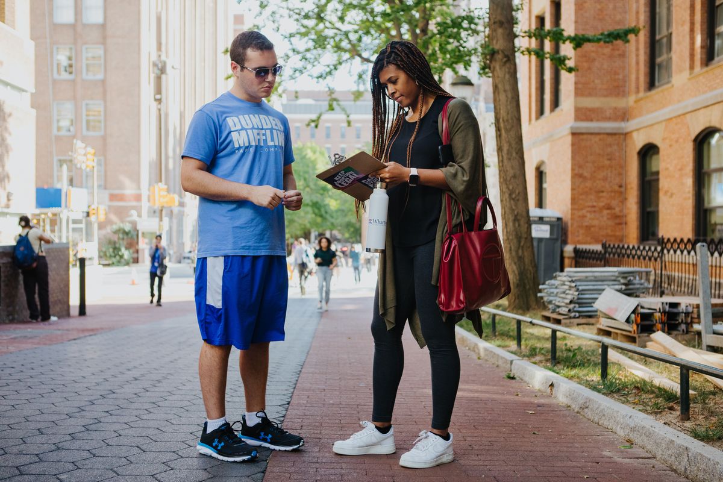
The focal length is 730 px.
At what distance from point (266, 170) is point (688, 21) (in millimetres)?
14957

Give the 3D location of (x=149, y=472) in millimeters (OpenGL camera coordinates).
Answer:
(-1006, -1097, -3439)

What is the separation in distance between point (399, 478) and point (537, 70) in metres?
22.1

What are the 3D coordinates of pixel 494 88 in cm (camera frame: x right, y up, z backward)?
(230, 262, -1251)

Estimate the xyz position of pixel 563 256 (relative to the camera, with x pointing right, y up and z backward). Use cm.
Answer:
(514, -41, -1845)

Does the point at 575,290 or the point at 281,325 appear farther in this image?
the point at 575,290

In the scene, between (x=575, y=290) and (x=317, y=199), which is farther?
(x=317, y=199)

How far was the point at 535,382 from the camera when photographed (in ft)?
20.5

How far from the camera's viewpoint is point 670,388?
5.24m

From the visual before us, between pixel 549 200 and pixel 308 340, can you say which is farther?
pixel 549 200

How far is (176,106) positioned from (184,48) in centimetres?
743

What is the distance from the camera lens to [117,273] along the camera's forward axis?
3897 cm

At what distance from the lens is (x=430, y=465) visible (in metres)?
3.63

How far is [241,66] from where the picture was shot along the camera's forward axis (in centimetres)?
378

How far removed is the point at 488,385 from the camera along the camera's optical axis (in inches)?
251

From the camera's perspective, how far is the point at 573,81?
64.8 feet

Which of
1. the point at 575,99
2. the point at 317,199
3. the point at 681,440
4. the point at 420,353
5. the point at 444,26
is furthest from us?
the point at 317,199

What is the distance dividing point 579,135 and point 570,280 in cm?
1024

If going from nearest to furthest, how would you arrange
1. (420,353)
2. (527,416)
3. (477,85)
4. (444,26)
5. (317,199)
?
(527,416) → (420,353) → (444,26) → (477,85) → (317,199)

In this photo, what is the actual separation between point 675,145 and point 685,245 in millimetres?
5905

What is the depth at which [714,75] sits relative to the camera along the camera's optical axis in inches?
592

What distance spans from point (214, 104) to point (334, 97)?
19615 millimetres

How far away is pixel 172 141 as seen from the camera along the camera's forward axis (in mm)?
60938
